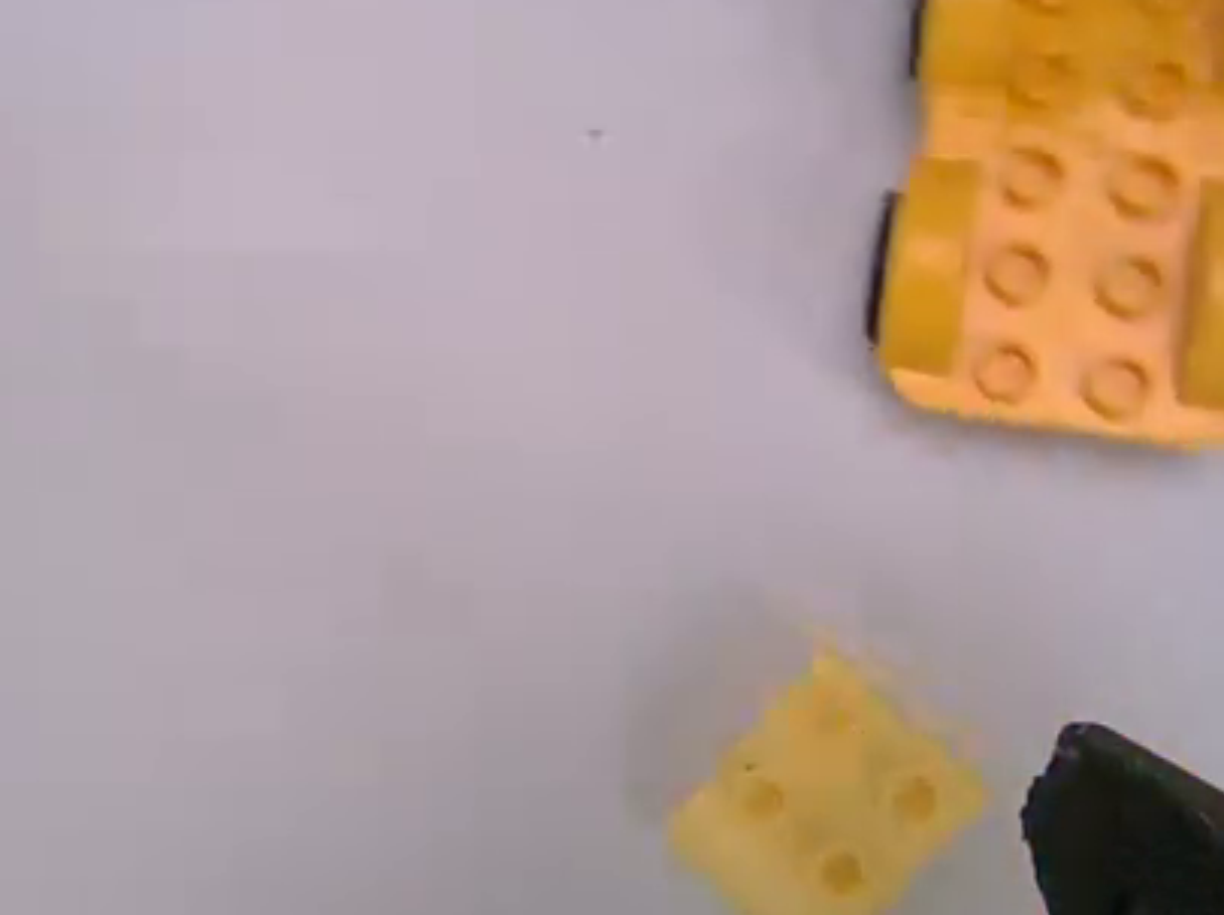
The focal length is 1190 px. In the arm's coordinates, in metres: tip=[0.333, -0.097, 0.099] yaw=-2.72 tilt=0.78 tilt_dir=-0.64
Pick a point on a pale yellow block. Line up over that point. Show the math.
Pale yellow block: pixel (829, 807)
Spot straight below the gripper: (776, 686)
Error right in the picture ≈ 0.011 m
Error up in the picture ≈ -0.017 m
Picture right, in the arm's axes = (cos(yaw), sin(yaw)) = (cos(-2.72), sin(-2.72)) = (-0.912, -0.409)
Picture up, in the arm's axes = (-sin(yaw), cos(yaw)) = (0.409, -0.912)
Move = error right × picture right + error up × picture up = 0.011 × (-0.912, -0.409) + (-0.017) × (0.409, -0.912) = (-0.017, 0.011) m
Target = tip + move = (0.333, -0.097) + (-0.017, 0.011) = (0.316, -0.086) m
Distance to move = √((-0.017)² + 0.011²) = 0.02025 m
Lined up to begin with (within 0.02 m)? 0.02025 ≥ 0.02, so no
